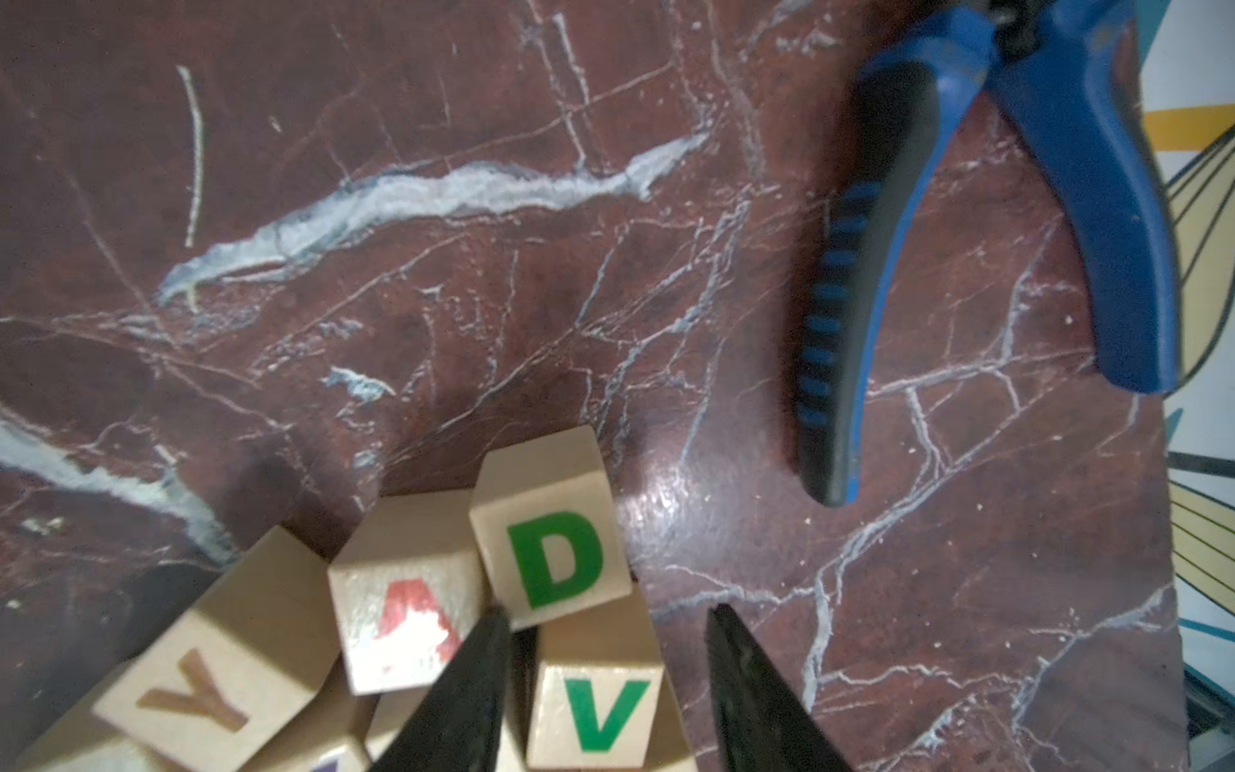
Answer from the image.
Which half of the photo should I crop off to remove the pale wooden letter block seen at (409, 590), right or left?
left
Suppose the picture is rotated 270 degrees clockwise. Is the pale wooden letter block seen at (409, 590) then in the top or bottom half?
bottom
